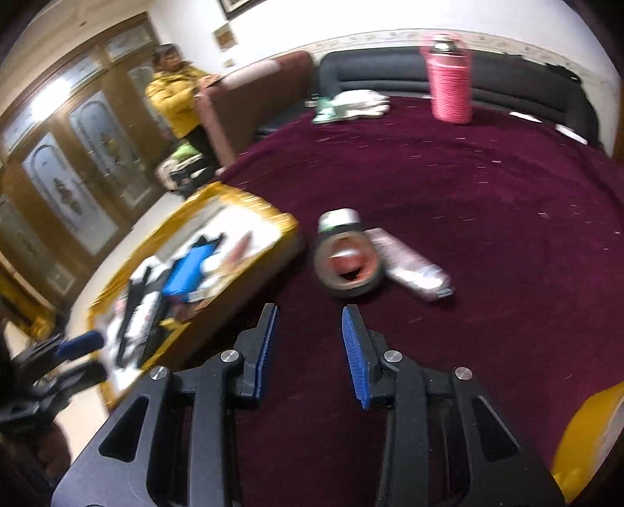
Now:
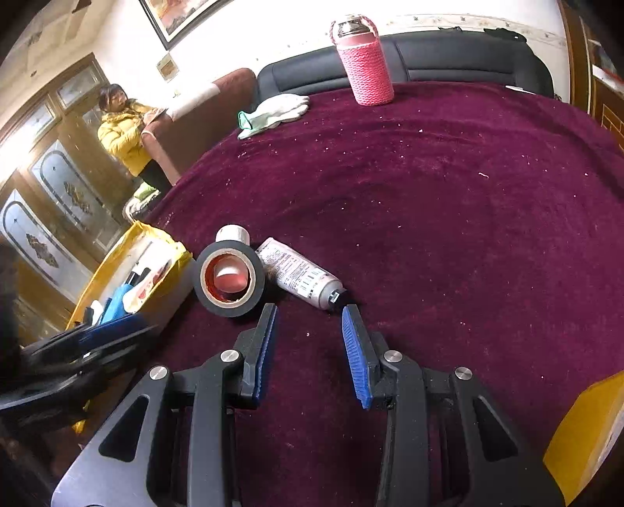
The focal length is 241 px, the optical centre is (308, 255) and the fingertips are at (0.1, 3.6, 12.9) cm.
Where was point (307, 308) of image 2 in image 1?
[409, 300]
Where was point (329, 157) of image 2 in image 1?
[419, 165]
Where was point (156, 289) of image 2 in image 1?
[259, 258]
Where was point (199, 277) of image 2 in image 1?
[316, 253]
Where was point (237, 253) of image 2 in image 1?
[361, 237]
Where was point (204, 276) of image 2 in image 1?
[322, 253]
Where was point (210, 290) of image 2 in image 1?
[326, 268]
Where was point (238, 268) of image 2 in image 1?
[358, 252]
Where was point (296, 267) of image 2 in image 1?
[412, 260]
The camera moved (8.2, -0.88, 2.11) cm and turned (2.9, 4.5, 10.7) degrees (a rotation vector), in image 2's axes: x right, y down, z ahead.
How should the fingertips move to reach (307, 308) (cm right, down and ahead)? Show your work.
In image 1: (409, 300)
Lens distortion: too large to triangulate
Estimated depth ≈ 17.5 cm
Right of the camera ≈ -0.1 cm
Down from the camera ≈ 4.0 cm
Offset = (right, down, depth) - fingertips = (-0.1, 4.0, 17.5) - (0.1, 3.6, 12.9) = (-0.2, 0.4, 4.6) cm
Between the fingers? no
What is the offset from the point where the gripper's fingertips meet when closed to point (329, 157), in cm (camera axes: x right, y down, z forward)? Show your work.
In image 1: (419, 165)
Lens distortion: too large to triangulate
Estimated depth ≈ 29.8 cm
Right of the camera ≈ 2.7 cm
Down from the camera ≈ -12.8 cm
Offset = (right, down, depth) - fingertips = (2.7, -12.8, 29.8) - (0.1, 3.6, 12.9) = (2.6, -16.4, 16.9) cm
Between the fingers? no
